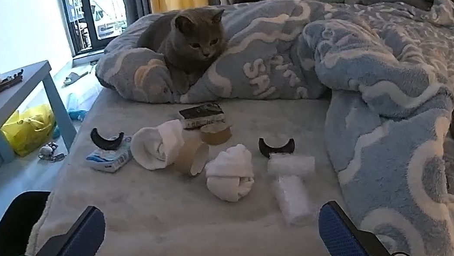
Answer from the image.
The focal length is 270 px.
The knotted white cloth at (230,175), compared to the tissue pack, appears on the right side in the image.
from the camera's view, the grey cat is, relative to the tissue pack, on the right.
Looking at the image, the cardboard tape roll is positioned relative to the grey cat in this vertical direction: down.
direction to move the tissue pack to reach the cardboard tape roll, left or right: right
